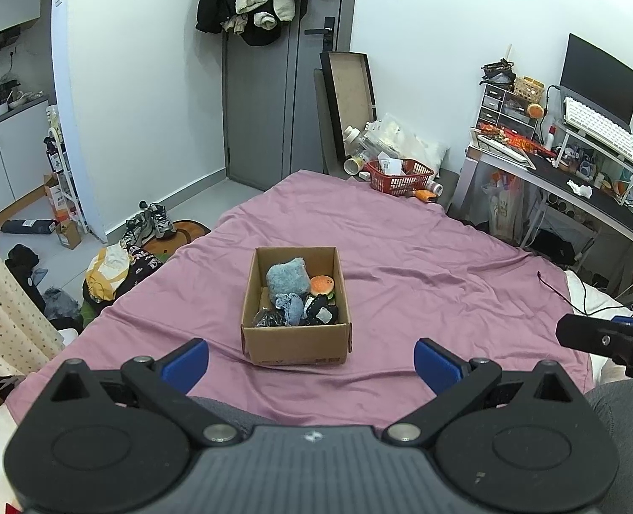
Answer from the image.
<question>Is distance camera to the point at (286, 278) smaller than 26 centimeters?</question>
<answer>no</answer>
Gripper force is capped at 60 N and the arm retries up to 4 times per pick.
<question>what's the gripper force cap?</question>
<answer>60 N</answer>
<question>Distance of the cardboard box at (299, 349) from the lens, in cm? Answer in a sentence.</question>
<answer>In this image, the depth of the cardboard box at (299, 349) is roughly 44.1 centimeters.</answer>
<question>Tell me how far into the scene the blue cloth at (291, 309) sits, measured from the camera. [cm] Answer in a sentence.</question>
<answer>From the look of it, the blue cloth at (291, 309) is 48.8 centimeters from the camera.</answer>
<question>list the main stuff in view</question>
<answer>bed, cardboard box, red basket, desk, monitor, keyboard, shoes, door, gripper</answer>
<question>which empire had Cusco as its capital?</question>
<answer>Cusco was the capital of the Inca Empire.</answer>
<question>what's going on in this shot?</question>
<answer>A black gripper faces a bed in a cluttered bedroom, with household items all around the room.</answer>
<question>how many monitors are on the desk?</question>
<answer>There is one monitor on the desk.</answer>
